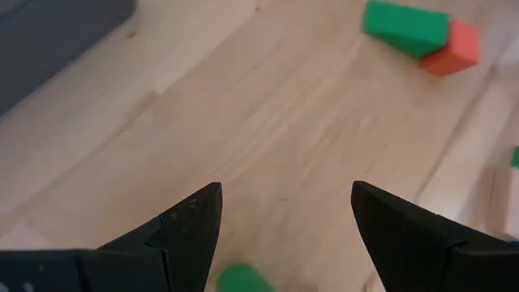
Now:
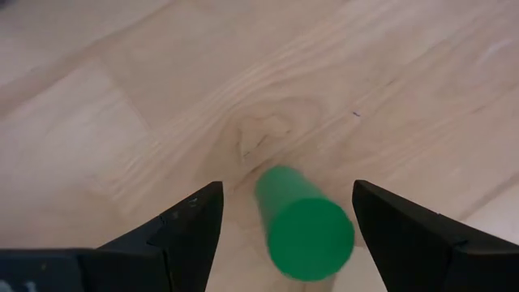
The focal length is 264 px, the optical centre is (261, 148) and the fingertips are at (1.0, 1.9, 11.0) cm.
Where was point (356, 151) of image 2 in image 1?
[291, 230]
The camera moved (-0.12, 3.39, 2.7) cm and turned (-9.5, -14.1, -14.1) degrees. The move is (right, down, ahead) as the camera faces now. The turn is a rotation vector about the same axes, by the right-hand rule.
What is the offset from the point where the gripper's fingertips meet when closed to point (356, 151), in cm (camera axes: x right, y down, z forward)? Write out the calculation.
Match in image 1: (291, 230)
Lens distortion: small
Corrected for the turn = (291, 230) rotated by (9.5, 14.1, 14.1) degrees = (341, 200)
Disparity in y = 200 - 151 = 49 px
Pixels from centre = 200 - 148 = 52 px
Depth = (focal length * move down - pixels from centre * move ahead) / disparity = (264 * 3.39 - 52 * 2.7) / 49 = (894.96 - 140.4) / 49 = 754.56 / 49 = 15.4 cm
Right of the camera = (x - centre x) * depth / focal length = (356 - 261) * 15.4 / 264 = 5.5 cm
Down from the camera = (y - centre y) * depth / focal length = (151 - 148) * 15.4 / 264 = 0.2 cm
Offset = (right, down, depth) - fingertips = (5.5, 0.2, 15.4) - (1.0, 1.9, 11.0) = (4.5, -1.7, 4.4) cm
Is that point where the fingertips would close? no
